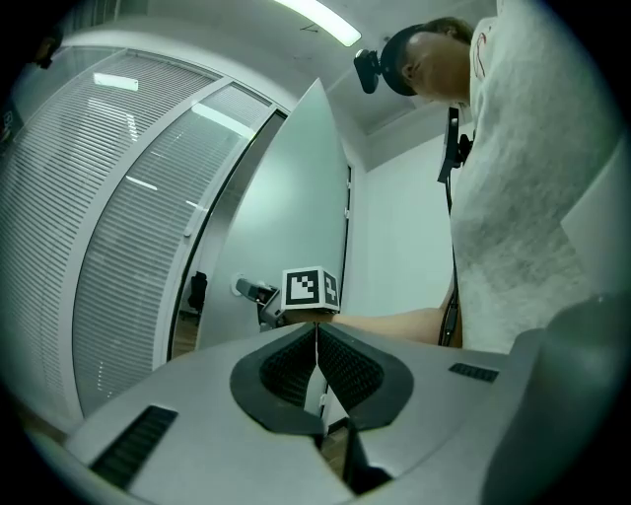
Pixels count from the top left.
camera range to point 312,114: 44.4in
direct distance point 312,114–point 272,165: 35.9in
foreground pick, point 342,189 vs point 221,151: point 221,151
